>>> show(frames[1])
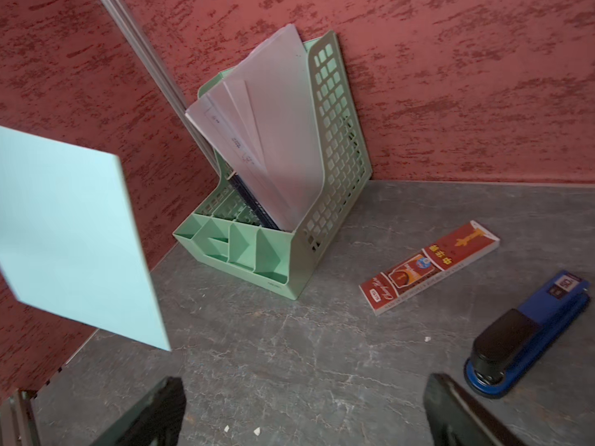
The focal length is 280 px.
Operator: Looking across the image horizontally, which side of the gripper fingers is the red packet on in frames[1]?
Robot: right
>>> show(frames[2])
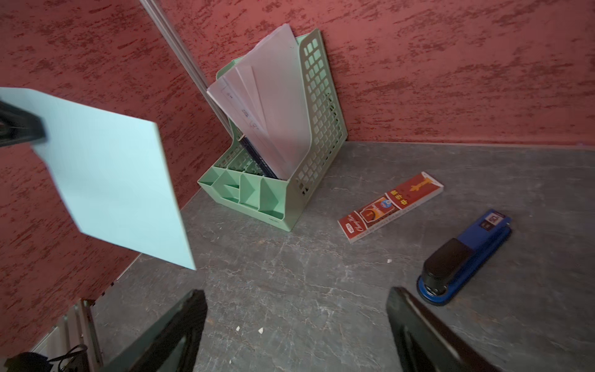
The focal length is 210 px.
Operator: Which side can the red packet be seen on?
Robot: right
